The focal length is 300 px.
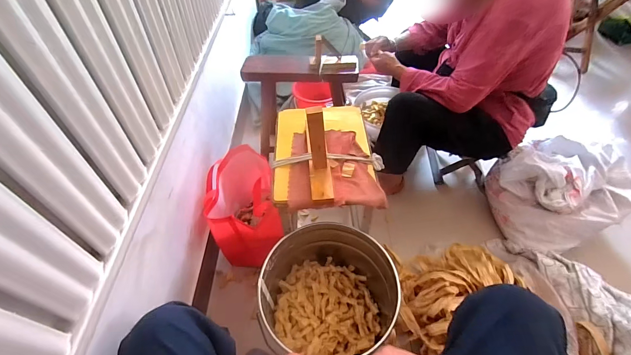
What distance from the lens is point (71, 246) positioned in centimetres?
39.3

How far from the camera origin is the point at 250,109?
57.22 inches

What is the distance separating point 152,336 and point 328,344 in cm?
40.1

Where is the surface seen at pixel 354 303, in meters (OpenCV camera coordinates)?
(0.101, 0.327, 0.772)

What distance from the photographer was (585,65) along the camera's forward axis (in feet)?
5.466

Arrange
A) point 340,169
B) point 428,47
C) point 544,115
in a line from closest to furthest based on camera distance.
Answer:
point 340,169 < point 544,115 < point 428,47

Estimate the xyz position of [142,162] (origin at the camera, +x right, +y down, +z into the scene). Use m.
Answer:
(-0.330, -0.028, 0.570)

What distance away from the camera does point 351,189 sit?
63.6 cm

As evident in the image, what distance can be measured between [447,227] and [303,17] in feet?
3.957

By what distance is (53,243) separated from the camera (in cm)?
36.9

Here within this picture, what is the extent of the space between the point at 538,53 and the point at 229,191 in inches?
37.13

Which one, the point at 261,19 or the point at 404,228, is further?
the point at 261,19

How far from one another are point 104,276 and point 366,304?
1.974 feet

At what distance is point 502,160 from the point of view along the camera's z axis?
41.30 inches

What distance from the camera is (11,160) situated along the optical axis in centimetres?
31.8

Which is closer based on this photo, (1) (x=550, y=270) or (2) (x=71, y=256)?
(2) (x=71, y=256)

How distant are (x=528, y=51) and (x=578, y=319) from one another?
675 mm

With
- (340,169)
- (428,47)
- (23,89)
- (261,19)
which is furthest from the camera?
(261,19)

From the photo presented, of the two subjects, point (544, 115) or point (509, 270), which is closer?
point (509, 270)

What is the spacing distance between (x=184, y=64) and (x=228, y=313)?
0.727 meters

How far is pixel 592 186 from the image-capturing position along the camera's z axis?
0.902 metres

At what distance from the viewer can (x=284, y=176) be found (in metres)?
0.678

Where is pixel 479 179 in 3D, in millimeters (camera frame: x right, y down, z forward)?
(654, 6, 1187)
